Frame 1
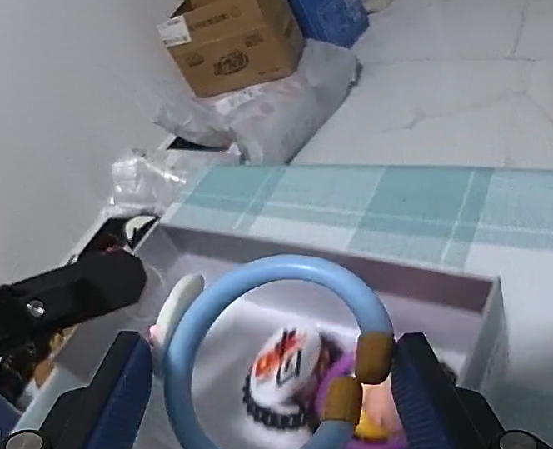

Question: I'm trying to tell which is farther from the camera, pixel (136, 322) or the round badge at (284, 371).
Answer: Farther: pixel (136, 322)

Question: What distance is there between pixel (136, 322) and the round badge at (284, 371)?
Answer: Approximately 4 inches.

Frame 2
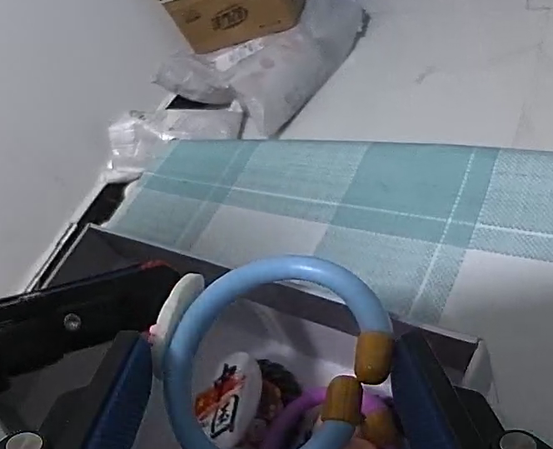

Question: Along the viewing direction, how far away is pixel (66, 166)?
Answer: 40 inches or so.

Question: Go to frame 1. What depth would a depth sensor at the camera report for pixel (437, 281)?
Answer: 7 inches or so.

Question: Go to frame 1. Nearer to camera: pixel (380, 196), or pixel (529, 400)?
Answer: Pixel (529, 400) is closer.

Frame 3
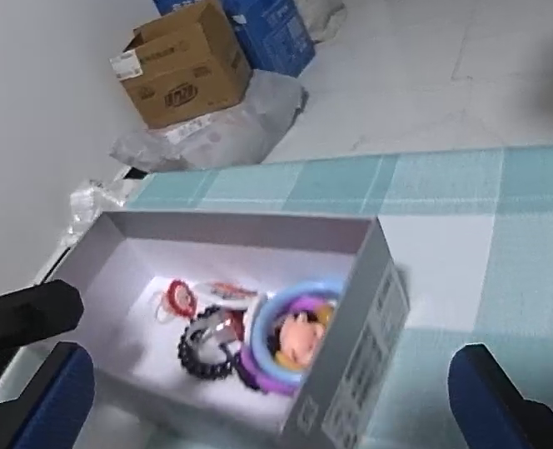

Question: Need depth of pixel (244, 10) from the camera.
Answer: 48 inches from the camera.

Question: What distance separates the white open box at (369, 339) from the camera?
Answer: Roughly 8 inches from the viewpoint.

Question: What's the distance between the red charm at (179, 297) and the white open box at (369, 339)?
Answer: Around 5 inches, point to point.

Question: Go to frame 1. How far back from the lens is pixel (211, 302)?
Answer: Looks like 5 inches.

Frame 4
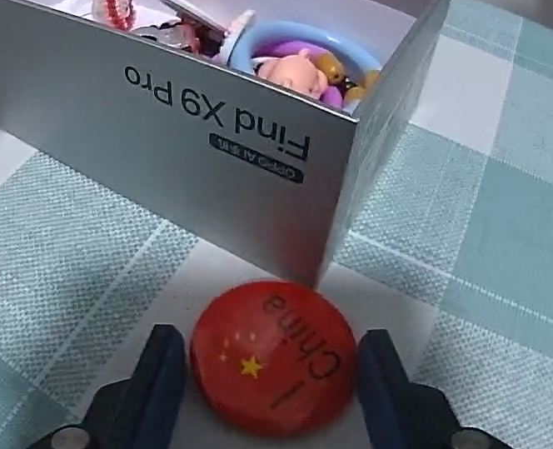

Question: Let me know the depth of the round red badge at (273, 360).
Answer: Its depth is about 5 inches.

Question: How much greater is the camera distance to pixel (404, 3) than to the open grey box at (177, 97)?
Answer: Pixel (404, 3) is farther by 2 inches.

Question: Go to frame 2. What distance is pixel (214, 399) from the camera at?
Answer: It's about 7 inches away.

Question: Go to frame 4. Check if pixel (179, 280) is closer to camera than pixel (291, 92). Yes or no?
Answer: no

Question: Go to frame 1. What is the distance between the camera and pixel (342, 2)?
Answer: Its depth is about 50 inches.

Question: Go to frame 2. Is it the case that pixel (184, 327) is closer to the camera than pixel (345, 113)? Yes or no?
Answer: yes

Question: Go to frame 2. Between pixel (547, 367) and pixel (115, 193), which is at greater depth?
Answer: Pixel (115, 193), I'd say.

